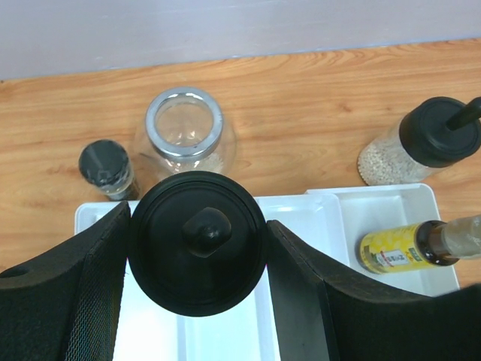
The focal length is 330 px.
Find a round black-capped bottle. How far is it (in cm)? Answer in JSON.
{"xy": [436, 137], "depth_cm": 28.1}
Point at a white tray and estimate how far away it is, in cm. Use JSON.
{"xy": [164, 336], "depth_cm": 32.3}
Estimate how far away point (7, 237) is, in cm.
35.1
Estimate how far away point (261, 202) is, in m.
0.339
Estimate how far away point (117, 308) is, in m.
0.095
